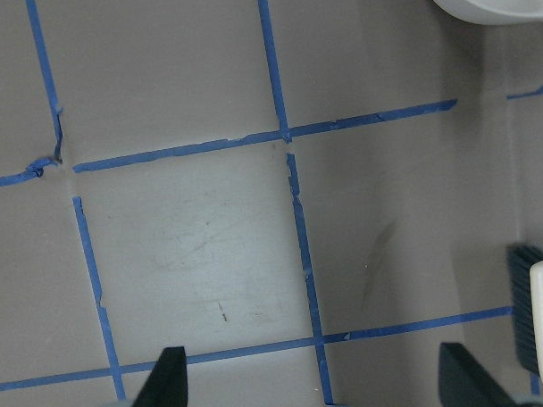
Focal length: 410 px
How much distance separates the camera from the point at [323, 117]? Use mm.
442 millimeters

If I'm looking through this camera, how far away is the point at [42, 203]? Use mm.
462 millimeters

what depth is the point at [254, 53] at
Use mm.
436 millimeters

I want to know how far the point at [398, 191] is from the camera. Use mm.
450 millimeters

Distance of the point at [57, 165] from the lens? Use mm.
455 millimeters

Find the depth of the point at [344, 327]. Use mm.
471 millimeters

